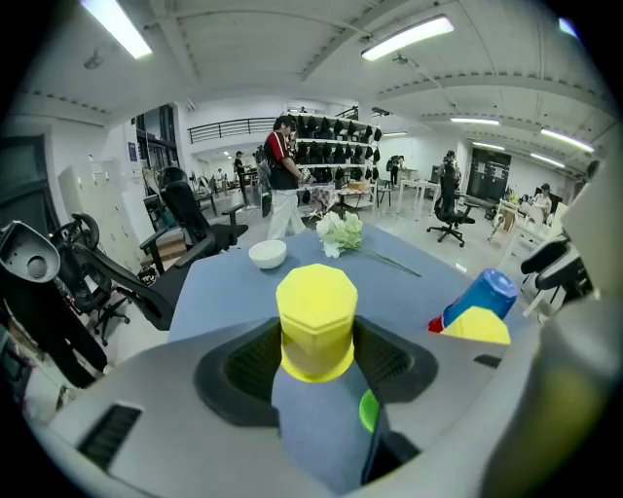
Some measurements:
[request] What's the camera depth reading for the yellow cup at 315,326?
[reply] 8.5 cm
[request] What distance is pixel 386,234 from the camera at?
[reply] 52.5 cm
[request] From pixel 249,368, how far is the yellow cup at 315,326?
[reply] 4.8 cm
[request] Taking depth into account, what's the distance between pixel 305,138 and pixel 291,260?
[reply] 238.8 cm
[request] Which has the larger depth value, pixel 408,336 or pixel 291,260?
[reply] pixel 291,260
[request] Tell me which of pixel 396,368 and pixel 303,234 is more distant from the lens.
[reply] pixel 303,234
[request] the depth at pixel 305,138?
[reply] 201.6 cm
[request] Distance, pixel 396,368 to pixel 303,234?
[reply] 50.7 cm
